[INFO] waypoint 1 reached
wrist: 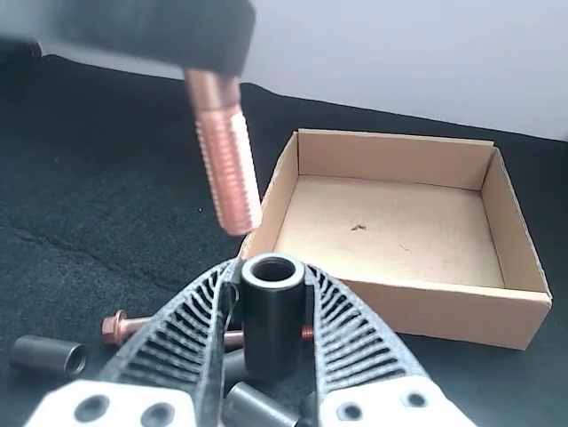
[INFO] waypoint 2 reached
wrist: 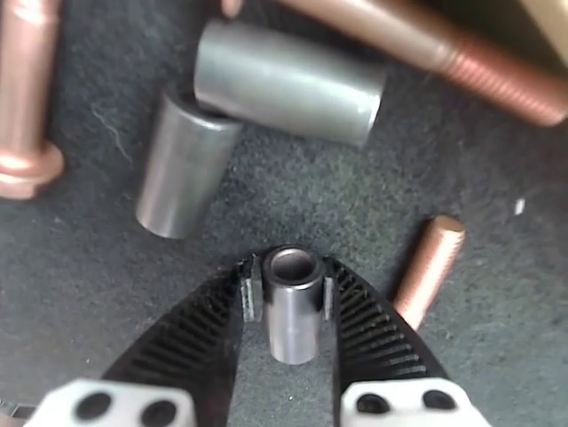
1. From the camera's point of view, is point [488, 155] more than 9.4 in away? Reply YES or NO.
NO
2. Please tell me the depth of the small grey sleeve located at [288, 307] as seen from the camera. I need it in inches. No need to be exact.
Relative to the camera, the small grey sleeve located at [288, 307] sits at a depth of 5 in.
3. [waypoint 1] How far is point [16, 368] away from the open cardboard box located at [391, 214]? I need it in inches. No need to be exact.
Taking depth into account, point [16, 368] and the open cardboard box located at [391, 214] are 10 in apart.
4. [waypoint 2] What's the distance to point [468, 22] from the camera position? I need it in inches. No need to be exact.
Relative to the camera, point [468, 22] sits at a depth of 3 in.
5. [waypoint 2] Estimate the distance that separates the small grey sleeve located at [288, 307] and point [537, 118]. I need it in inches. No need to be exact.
Between the small grey sleeve located at [288, 307] and point [537, 118], the distance is 3 in.
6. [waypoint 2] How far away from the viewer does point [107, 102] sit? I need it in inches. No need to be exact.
The depth of point [107, 102] is 4 in.
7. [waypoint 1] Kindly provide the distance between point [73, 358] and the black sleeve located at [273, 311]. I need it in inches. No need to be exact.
Point [73, 358] and the black sleeve located at [273, 311] are 6 in apart.
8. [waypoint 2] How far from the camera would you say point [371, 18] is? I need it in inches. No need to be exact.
The camera sees point [371, 18] at a depth of 3 in.
